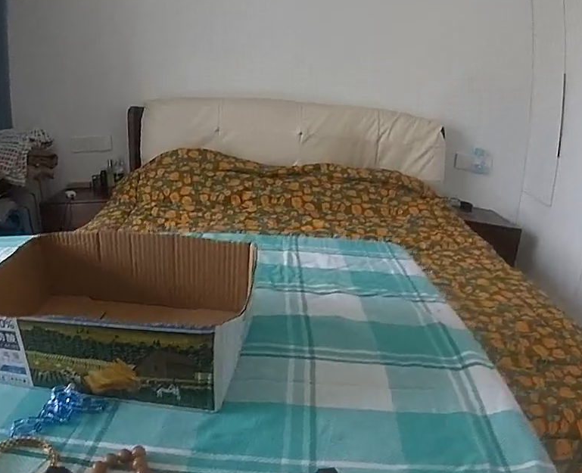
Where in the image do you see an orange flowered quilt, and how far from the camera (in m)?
(462,251), 1.829 m

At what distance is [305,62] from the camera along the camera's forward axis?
8.226ft

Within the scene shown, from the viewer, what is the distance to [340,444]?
13.98 inches

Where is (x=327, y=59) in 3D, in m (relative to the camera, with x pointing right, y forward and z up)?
(0.241, 2.508, 1.008)

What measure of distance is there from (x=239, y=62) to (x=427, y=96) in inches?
42.26

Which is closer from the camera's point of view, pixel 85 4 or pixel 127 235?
pixel 127 235

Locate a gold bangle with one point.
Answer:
(17, 467)

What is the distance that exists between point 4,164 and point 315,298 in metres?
2.163

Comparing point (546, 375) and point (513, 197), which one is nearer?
point (546, 375)

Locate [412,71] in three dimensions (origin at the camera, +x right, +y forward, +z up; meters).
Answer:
(0.734, 2.547, 0.981)

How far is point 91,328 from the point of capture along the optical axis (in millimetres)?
356

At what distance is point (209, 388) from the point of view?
373 millimetres

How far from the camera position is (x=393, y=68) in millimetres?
2539

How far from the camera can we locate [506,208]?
280.4 cm

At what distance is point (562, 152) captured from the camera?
232.3cm

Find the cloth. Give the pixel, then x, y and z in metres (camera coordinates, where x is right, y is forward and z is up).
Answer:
(350, 371), at (0.063, 0.460, -0.135)

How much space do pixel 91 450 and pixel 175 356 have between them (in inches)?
4.13

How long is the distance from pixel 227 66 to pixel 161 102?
1.366 feet

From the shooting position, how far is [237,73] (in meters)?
2.501

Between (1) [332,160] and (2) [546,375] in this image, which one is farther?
(1) [332,160]

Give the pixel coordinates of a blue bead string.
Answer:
(54,409)
